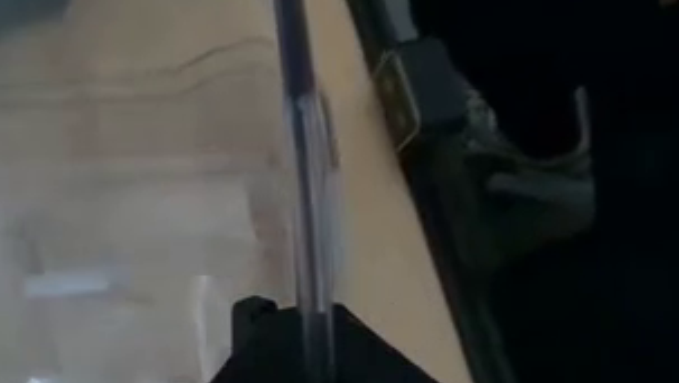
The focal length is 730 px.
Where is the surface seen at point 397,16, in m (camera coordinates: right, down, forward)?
(0.032, -0.101, 0.431)

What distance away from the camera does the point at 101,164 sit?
13.50 inches

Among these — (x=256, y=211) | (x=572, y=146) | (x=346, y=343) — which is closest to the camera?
(x=346, y=343)

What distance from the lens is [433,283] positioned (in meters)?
0.388

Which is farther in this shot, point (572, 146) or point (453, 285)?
point (572, 146)

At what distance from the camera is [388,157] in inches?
15.86

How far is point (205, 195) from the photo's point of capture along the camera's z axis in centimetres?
34.3

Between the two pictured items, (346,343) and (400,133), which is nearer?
(346,343)

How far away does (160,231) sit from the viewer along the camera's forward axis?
339 millimetres

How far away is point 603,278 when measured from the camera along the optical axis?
2.265 ft

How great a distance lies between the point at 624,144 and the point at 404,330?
49.9cm

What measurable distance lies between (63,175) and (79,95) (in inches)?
1.64

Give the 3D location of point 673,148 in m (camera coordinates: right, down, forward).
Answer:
(0.323, -0.040, 0.755)

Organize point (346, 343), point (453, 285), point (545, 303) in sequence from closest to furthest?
point (346, 343) → point (453, 285) → point (545, 303)

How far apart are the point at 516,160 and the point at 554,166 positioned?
56 mm

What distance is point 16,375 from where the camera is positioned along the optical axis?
31.8cm

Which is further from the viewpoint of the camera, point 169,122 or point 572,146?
point 572,146

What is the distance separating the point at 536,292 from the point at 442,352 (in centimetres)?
34.2

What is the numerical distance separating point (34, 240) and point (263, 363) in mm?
286

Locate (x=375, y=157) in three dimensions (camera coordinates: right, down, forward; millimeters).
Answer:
(18, -18, 403)

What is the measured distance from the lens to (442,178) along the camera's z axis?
1.271 ft

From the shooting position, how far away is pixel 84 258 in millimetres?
333

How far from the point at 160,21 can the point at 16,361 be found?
180 mm
